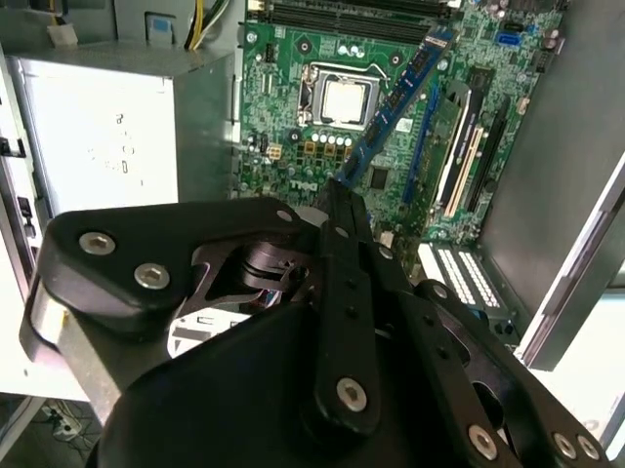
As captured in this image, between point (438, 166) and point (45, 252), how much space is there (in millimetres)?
267

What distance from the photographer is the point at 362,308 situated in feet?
0.292

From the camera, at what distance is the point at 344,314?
0.275 ft

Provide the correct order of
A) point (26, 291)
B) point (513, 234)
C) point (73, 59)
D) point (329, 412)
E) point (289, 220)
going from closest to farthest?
point (329, 412), point (289, 220), point (73, 59), point (26, 291), point (513, 234)

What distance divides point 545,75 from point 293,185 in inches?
9.08

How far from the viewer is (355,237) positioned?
130mm

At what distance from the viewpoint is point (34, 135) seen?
0.684 feet

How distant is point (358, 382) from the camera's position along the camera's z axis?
68mm

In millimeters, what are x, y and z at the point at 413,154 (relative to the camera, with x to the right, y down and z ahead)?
(93, -69, 351)

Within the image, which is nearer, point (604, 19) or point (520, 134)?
point (604, 19)

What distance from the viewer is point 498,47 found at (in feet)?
0.998

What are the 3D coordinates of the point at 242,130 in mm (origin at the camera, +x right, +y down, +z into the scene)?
(-62, -91, 349)

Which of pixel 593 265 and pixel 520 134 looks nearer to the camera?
pixel 593 265

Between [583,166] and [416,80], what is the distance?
0.525 ft

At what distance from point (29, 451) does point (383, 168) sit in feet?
8.756

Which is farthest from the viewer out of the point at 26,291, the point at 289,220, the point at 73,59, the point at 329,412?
the point at 26,291

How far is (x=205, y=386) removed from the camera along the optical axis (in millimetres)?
62

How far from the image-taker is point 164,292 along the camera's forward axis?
0.239 feet

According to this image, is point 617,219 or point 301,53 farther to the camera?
point 301,53

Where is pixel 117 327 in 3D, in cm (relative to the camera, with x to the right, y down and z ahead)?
(-3.6, 1.8, 7.2)

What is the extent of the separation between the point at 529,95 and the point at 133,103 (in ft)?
0.999

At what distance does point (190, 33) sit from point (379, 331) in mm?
287

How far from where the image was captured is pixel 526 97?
1.055 ft
